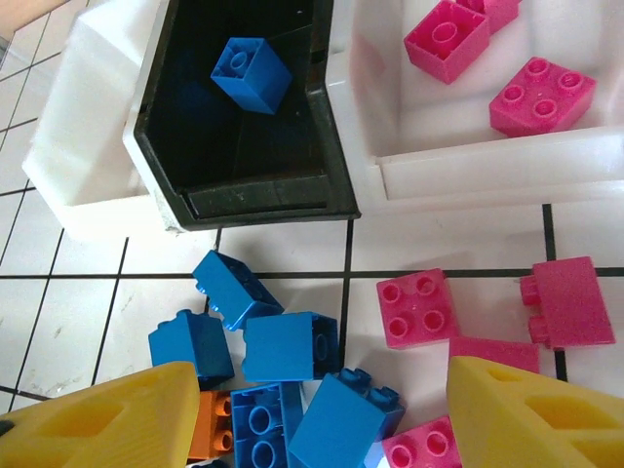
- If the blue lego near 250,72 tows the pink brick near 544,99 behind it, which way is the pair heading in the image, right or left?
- Left
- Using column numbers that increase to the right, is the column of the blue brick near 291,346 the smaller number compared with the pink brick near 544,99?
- Yes
